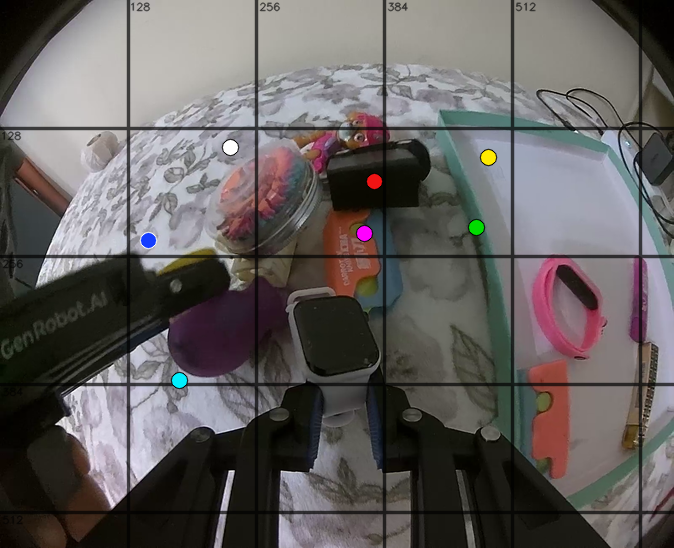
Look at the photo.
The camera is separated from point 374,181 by 13 centimetres.
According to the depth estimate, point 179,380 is 16 centimetres from the camera.
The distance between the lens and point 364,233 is 15 centimetres.
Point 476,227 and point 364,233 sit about 7 centimetres from each other.
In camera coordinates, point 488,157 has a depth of 17 centimetres.
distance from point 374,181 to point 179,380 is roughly 19 centimetres
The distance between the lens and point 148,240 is 21 centimetres.
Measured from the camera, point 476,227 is 14 centimetres away.
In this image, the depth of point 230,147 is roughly 24 centimetres.
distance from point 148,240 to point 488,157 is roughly 34 centimetres
